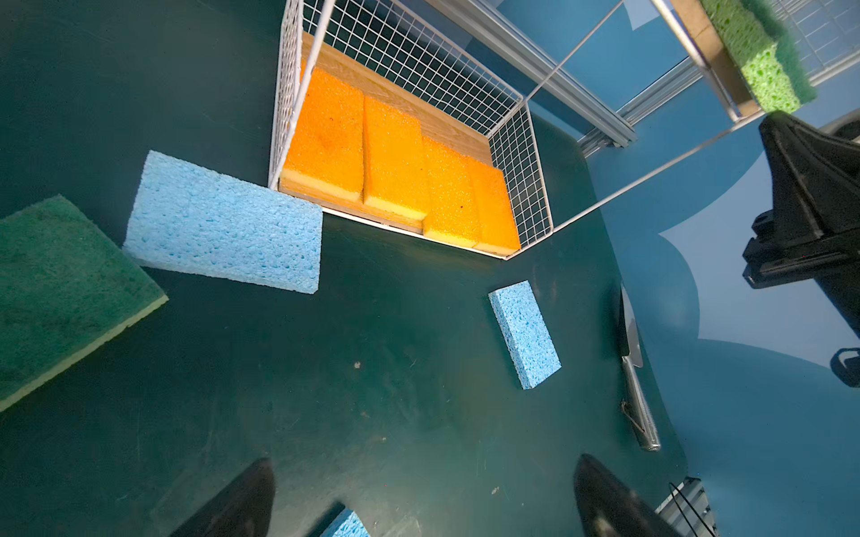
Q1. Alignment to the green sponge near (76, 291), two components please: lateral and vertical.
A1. 18.9 cm to the left, then 1.2 cm up

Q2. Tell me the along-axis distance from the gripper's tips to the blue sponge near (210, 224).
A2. 14.3 cm

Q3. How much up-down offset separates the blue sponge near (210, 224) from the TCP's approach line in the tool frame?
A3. 2.9 cm up

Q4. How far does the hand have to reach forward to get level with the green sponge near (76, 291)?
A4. 8.2 cm

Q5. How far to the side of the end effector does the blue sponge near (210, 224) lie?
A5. 14.9 cm to the left

